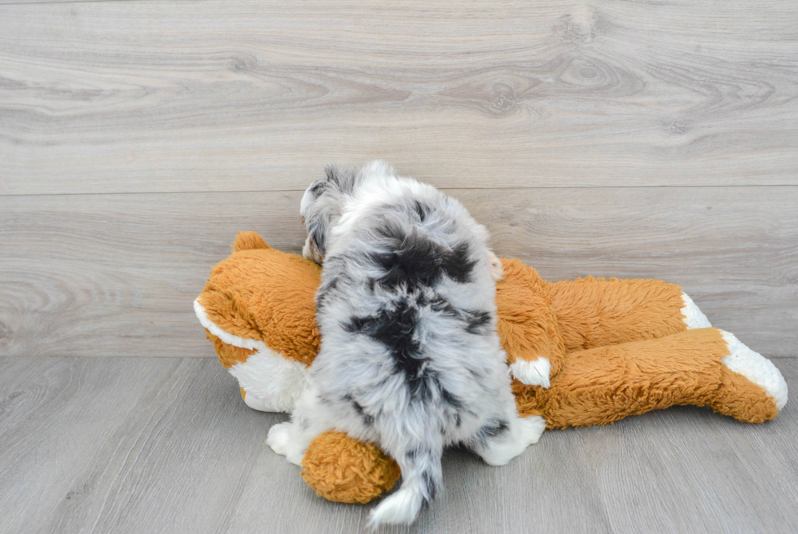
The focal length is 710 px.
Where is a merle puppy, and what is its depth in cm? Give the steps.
Position in the image: (404, 333)
Opposite edges: (374, 161), (433, 496)
Span in the image = sqrt((433 - 374)^2 + (496 - 161)^2) = 340 px
Physical span ≈ 30.1 cm
Depth = focal length * physical span / span in the image = 710 * 30.1 / 340 = 62.9 cm
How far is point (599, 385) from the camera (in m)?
0.718
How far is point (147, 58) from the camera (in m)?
0.784
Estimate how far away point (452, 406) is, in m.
0.621
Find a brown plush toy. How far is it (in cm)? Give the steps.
Position in the image: (537, 334)
Opposite edges: (207, 334), (781, 375)
Span in the image = sqrt((781 - 207)^2 + (375 - 334)^2) = 575 px
Physical span ≈ 58.2 cm
Depth = focal length * physical span / span in the image = 710 * 58.2 / 575 = 71.9 cm
